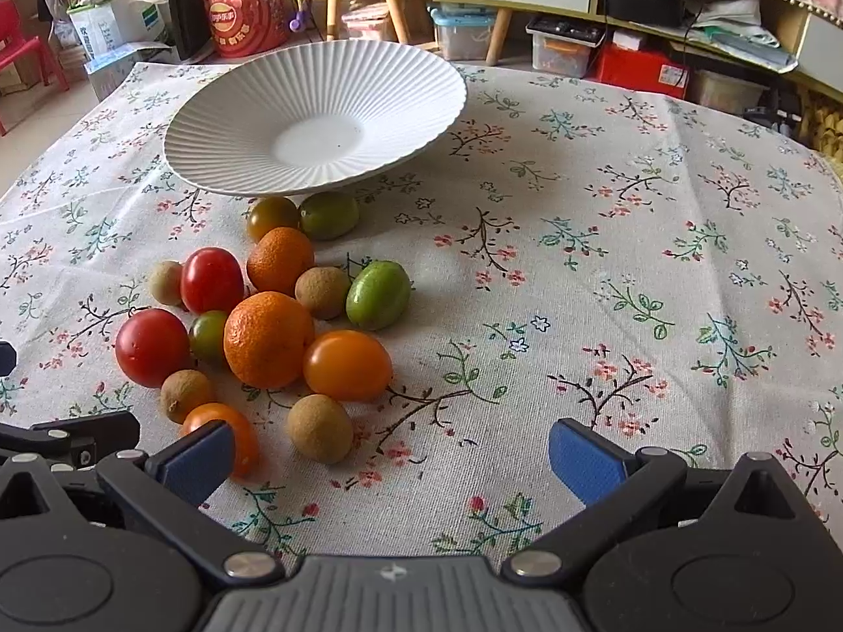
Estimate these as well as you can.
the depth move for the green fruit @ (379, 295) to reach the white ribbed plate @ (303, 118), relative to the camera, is farther
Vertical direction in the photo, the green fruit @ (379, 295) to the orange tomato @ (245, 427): down.
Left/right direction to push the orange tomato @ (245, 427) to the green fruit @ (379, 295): right.
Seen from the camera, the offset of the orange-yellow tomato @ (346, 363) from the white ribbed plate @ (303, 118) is 50mm to the right, 170mm down and 154mm back.
